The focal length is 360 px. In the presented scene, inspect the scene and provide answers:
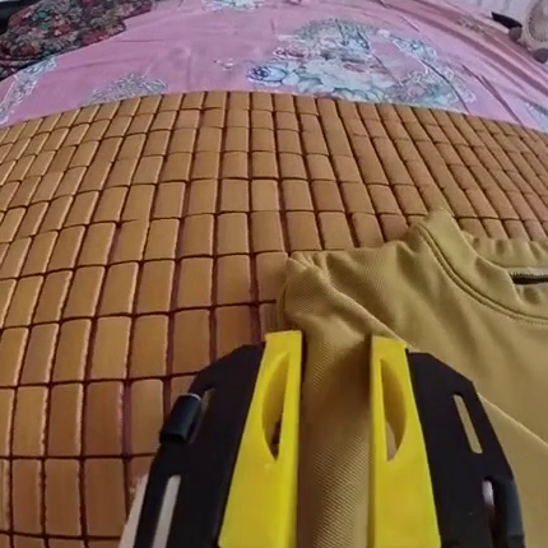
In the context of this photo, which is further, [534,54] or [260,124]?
[534,54]

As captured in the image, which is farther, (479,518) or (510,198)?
(510,198)

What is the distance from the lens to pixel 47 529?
4.83 inches

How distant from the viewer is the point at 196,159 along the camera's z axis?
0.930 feet

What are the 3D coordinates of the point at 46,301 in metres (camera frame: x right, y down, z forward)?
(-0.141, 0.012, 0.200)

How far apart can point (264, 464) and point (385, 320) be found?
123 mm

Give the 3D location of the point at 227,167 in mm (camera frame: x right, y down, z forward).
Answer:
(-37, -83, 277)

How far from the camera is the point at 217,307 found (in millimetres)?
197

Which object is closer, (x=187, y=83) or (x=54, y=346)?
(x=54, y=346)

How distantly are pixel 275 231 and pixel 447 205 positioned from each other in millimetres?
141

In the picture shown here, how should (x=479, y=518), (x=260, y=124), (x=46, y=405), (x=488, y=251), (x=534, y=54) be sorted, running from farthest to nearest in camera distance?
(x=534, y=54) → (x=260, y=124) → (x=488, y=251) → (x=46, y=405) → (x=479, y=518)

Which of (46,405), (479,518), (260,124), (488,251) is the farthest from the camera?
(260,124)

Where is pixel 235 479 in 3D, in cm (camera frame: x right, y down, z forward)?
(-1.0, 4.4, 6.9)

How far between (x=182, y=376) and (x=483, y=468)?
0.14 metres

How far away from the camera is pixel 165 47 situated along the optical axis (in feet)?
1.56

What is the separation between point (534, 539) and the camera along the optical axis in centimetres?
11.3

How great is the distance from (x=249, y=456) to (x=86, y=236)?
21.1 cm

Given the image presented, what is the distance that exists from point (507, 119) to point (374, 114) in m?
0.21

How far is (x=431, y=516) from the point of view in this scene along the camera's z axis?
55 mm

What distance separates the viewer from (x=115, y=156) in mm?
292

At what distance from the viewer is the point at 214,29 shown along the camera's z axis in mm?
534

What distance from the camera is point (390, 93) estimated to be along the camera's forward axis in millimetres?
398

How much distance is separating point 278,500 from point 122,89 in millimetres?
449
